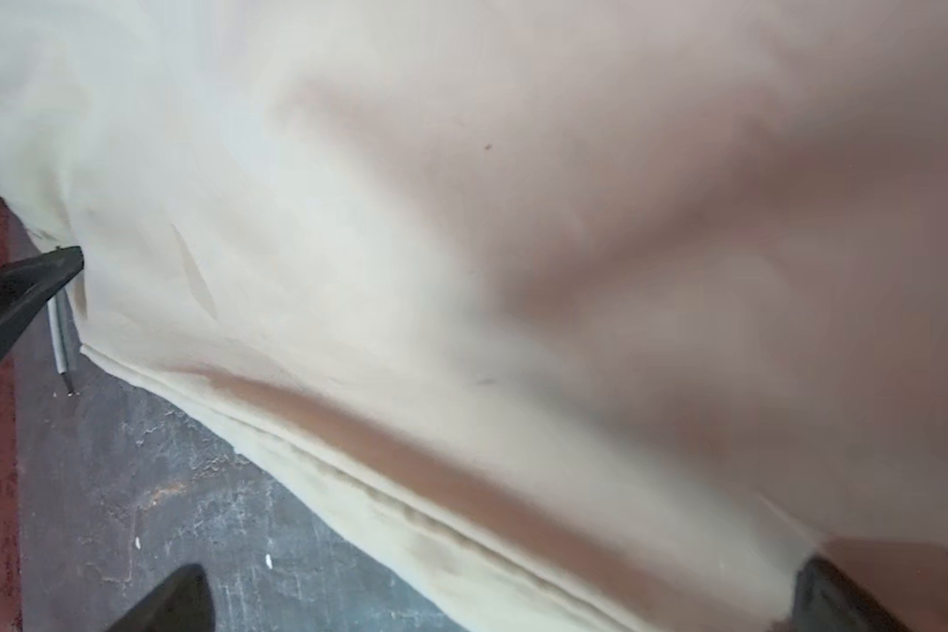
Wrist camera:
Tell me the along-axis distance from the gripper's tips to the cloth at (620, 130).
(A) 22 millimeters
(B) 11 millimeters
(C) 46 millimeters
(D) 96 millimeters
C
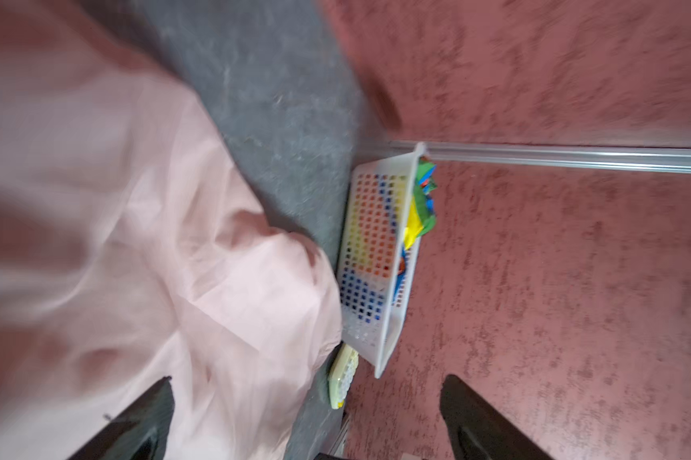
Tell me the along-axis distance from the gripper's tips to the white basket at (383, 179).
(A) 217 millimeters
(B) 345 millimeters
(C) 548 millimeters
B
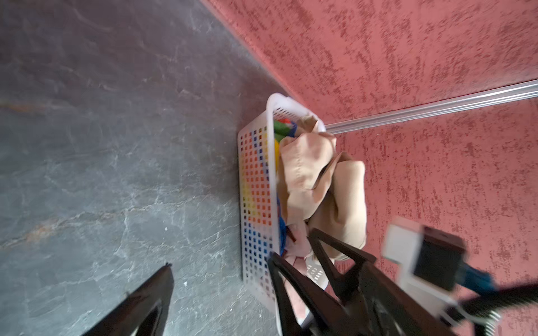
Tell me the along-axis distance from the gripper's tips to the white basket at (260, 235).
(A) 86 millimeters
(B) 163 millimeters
B
